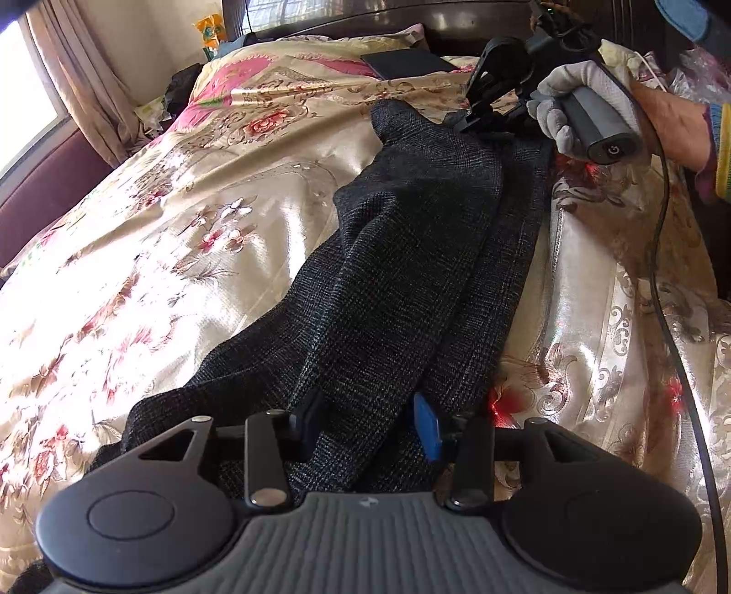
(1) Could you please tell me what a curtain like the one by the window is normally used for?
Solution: Blocking light and giving privacy.
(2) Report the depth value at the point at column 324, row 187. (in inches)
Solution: ~13.3 inches
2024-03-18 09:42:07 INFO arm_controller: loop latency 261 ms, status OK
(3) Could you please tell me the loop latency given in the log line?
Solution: 261 ms
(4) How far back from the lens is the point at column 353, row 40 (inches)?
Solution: ~25.8 inches
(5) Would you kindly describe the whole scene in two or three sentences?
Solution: The view looks over a bed covered with a shiny, cream-coloured floral spread, with a dark textured piece of fabric stretched across it. A bright window with a curtain is at the upper left, and a person's gloved hand holds a black device with a cable at the upper right. Black gripper parts fill the bottom of the view.
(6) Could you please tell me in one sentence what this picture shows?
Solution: A dark knitted garment or cloth lies on a shiny floral bedspread, with a black gripper in the foreground and a gloved hand holding a black handheld device at the upper right.
